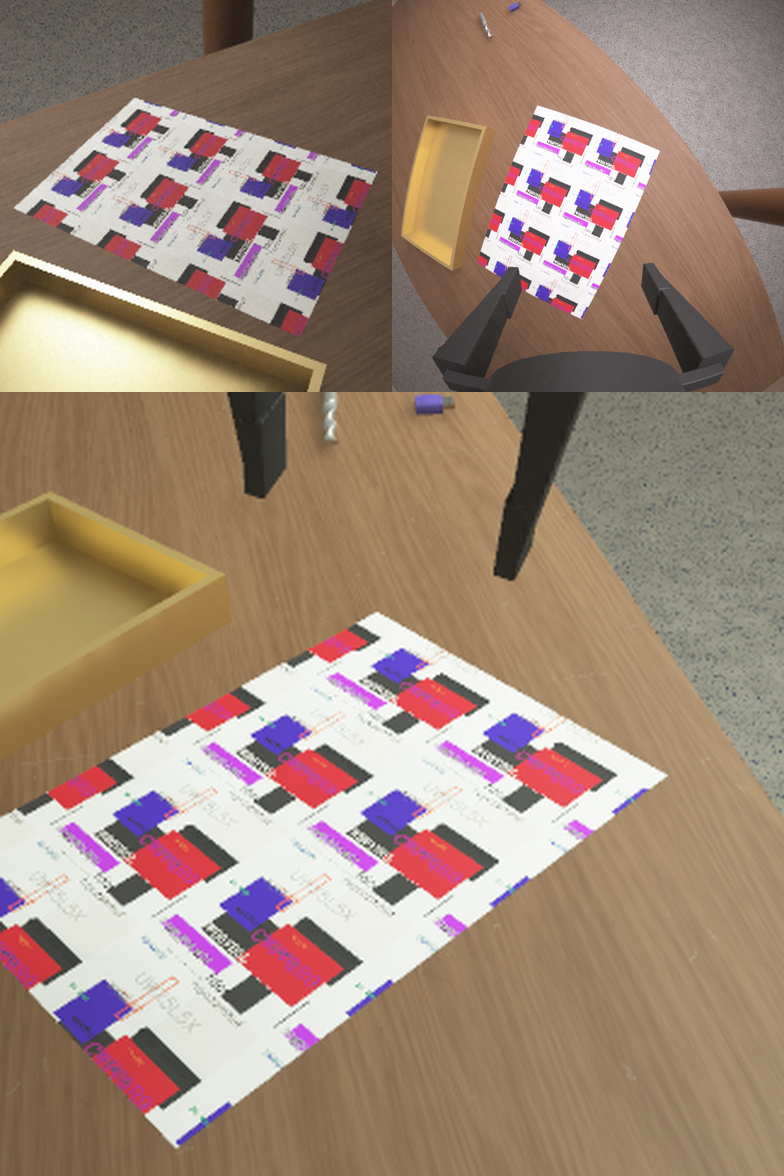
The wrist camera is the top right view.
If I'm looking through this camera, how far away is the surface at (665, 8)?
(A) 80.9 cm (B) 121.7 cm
(B) 121.7 cm
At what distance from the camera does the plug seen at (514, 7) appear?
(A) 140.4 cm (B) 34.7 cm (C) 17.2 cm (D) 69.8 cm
(B) 34.7 cm
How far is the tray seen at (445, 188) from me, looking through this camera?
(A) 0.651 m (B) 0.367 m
(B) 0.367 m
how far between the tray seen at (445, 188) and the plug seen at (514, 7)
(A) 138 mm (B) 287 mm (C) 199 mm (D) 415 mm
(D) 415 mm
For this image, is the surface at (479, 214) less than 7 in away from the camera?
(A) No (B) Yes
(A) No
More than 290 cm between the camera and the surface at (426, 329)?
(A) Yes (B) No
(B) No
